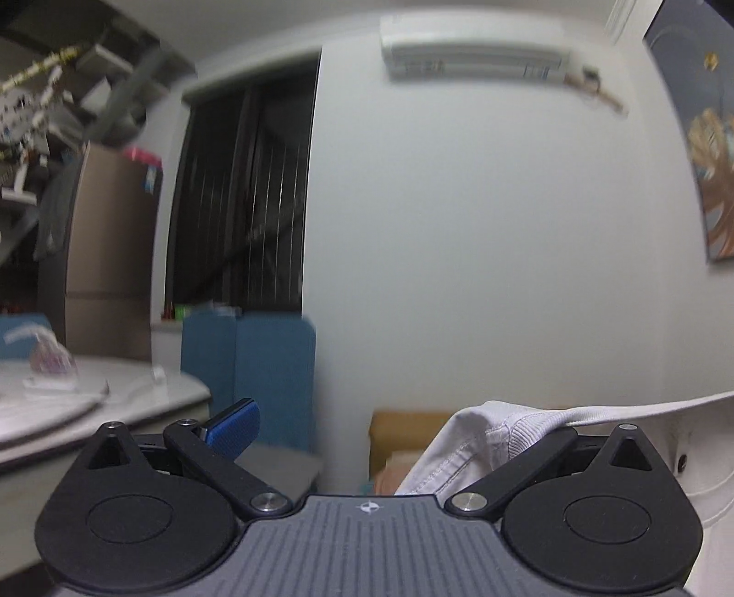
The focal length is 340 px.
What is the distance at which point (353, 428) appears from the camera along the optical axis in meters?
1.331

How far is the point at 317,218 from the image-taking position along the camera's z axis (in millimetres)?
1419

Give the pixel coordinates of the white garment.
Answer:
(519,434)

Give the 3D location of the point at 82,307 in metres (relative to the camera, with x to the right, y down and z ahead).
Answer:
(-1.329, -0.022, 1.160)

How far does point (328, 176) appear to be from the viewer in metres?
1.406

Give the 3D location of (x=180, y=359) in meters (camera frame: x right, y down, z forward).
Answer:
(-0.943, 0.231, 1.498)

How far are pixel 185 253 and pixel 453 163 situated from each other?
148.3 centimetres

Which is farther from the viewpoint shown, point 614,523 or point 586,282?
point 586,282

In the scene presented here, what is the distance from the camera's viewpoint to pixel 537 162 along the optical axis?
1.148 meters

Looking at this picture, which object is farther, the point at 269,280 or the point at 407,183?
the point at 269,280

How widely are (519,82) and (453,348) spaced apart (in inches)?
46.97

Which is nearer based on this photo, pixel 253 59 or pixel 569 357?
pixel 569 357

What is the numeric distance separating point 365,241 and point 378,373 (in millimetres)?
515

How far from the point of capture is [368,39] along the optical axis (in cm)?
136.1

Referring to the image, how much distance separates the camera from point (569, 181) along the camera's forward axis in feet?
3.640

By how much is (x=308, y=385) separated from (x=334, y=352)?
9.10 inches

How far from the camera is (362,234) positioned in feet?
4.449

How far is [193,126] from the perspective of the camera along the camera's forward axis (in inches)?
68.86
